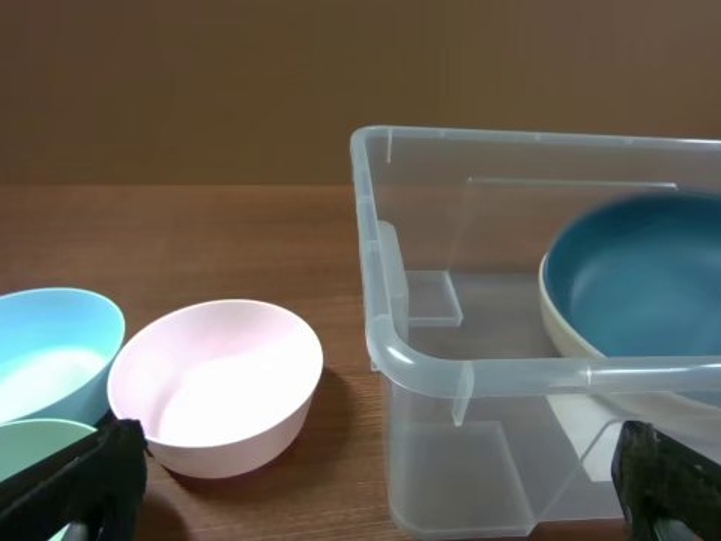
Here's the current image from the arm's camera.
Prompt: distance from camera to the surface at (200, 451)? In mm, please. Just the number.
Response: 239

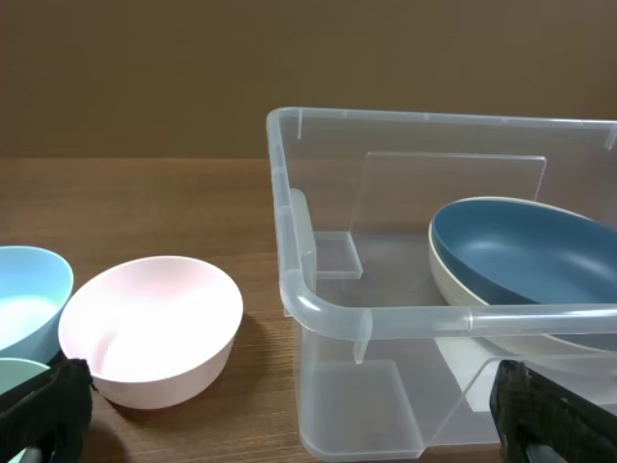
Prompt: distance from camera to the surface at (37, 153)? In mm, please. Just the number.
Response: 562

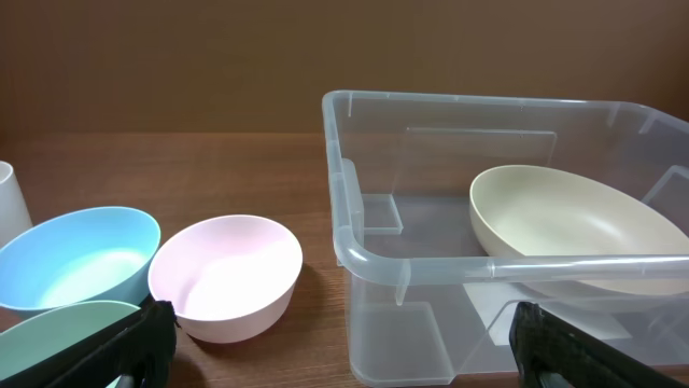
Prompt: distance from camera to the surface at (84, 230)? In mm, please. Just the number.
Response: 325

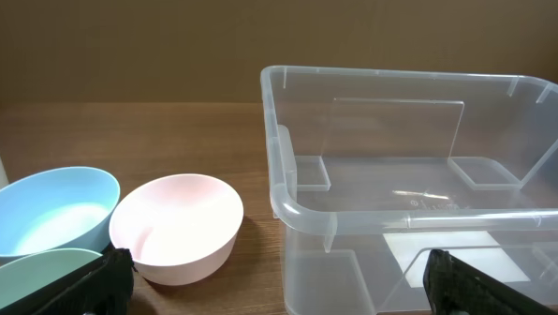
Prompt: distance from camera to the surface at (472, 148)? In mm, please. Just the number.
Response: 459

